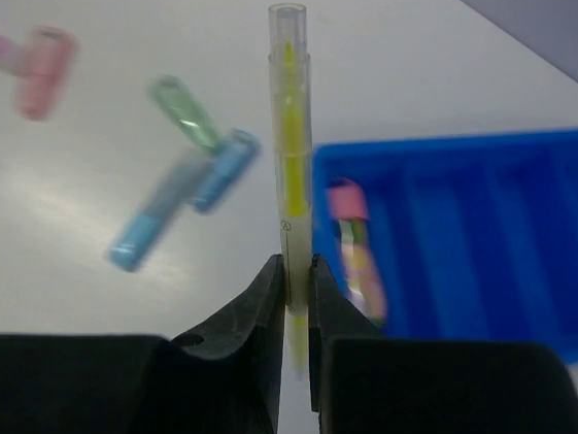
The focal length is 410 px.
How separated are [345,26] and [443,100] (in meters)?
0.137

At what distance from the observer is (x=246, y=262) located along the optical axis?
0.361 metres

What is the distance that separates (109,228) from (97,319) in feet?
0.244

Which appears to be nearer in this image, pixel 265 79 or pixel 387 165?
pixel 387 165

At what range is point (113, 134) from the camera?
0.371 metres

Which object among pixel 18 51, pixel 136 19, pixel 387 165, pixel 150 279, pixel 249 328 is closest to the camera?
pixel 249 328

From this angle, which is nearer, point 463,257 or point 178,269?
point 178,269

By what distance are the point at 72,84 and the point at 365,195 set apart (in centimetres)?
28.4

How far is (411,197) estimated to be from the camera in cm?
34.2

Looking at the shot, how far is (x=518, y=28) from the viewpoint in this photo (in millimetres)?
482

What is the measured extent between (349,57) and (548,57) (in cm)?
26.9

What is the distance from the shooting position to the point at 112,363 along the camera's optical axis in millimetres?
34

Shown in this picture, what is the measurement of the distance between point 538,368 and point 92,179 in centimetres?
38.0

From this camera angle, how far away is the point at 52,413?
0.032 m

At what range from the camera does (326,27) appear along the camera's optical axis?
1.440ft

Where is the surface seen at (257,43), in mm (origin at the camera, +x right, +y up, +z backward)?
(-33, 180, -419)

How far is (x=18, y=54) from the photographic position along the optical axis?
0.370 metres

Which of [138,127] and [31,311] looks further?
[138,127]

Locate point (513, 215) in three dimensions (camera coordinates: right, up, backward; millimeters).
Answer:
(227, 1, -394)

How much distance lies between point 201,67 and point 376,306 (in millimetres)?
281

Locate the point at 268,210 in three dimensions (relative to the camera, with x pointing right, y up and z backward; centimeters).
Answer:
(-1.9, 0.6, -37.6)

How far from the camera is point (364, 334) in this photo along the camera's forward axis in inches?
3.09

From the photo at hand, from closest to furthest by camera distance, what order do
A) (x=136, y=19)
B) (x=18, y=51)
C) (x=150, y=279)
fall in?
1. (x=150, y=279)
2. (x=18, y=51)
3. (x=136, y=19)
